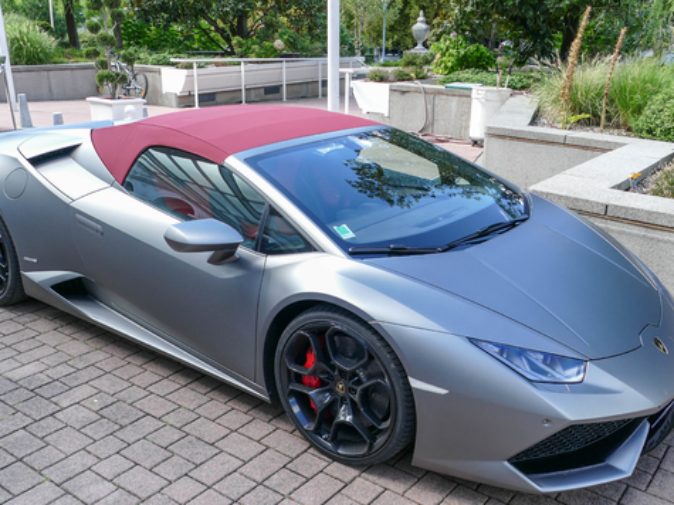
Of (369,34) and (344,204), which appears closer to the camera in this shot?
(344,204)

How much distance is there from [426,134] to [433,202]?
8.74m

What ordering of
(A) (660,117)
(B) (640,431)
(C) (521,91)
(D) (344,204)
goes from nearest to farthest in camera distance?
(B) (640,431)
(D) (344,204)
(A) (660,117)
(C) (521,91)

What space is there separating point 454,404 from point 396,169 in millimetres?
1419

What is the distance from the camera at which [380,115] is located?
502 inches

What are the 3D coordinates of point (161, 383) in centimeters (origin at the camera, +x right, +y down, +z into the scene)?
(-96, 72, 386)

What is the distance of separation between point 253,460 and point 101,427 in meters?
0.81

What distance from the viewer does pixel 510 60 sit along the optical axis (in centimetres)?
1373

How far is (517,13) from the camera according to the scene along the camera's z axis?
40.9 ft

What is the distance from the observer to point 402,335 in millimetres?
2745

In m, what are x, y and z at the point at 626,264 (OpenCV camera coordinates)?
(1.46, 0.06, 3.50)

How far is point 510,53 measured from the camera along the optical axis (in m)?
13.8

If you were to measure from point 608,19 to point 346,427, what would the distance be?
12.5 metres

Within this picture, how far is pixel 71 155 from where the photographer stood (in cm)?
422

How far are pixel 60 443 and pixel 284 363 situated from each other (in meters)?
1.14

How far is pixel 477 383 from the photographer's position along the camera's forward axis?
2.62 metres

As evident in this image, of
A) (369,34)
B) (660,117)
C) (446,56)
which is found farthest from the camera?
(369,34)

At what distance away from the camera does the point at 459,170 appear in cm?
391

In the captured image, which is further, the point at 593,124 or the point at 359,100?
the point at 359,100

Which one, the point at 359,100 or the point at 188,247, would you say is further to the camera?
the point at 359,100

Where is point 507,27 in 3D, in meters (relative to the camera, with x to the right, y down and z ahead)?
(3.24, -4.28, 13.12)

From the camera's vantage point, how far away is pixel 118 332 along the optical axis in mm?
3896

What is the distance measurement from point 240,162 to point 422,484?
1688mm
